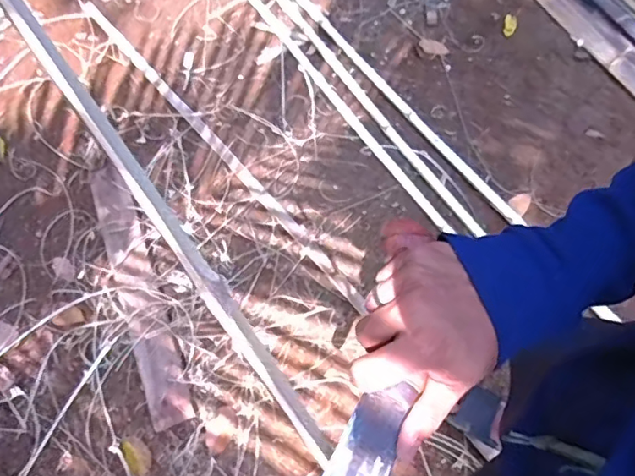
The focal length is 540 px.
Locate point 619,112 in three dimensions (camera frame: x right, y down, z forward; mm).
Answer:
(957, -400, 1661)

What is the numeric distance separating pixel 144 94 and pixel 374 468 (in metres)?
1.70

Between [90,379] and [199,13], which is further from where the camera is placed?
[199,13]

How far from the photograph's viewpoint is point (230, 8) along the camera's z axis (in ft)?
6.39

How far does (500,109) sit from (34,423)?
1596 millimetres

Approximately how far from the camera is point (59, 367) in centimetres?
147.2

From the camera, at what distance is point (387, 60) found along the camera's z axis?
1.85 meters

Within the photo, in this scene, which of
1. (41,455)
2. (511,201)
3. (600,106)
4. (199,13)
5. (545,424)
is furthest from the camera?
(199,13)

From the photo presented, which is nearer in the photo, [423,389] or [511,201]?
[423,389]

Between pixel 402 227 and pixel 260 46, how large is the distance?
5.275 feet

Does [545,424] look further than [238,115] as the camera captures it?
No

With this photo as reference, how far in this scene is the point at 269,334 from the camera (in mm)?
1427

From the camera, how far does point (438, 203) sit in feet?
5.10

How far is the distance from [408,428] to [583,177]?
147.4 cm

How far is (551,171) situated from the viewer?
5.174 feet

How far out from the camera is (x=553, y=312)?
14.06 inches

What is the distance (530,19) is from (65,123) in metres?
1.60

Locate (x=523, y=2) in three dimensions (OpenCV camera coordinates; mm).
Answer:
(758, -863, 1946)

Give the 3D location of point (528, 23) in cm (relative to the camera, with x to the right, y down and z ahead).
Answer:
(75.3, -76.8, 189.4)

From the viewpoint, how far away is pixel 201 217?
5.149 ft

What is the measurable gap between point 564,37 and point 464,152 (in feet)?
2.11

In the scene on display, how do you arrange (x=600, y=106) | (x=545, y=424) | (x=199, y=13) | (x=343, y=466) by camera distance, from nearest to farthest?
(x=343, y=466), (x=545, y=424), (x=600, y=106), (x=199, y=13)

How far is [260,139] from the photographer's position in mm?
1676
